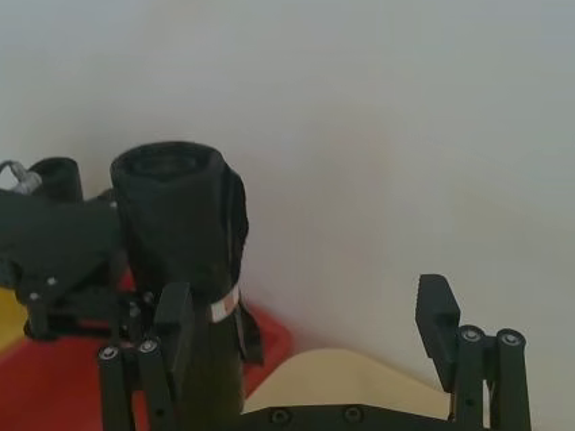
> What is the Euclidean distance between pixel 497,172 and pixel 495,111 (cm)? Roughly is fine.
approximately 4 cm
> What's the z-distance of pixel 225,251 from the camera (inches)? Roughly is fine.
approximately 9 in
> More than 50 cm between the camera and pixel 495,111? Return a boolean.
false
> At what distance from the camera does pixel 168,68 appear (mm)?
approximately 409 mm
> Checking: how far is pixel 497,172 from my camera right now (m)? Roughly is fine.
approximately 0.31 m
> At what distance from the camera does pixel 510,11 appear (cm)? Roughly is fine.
approximately 27 cm
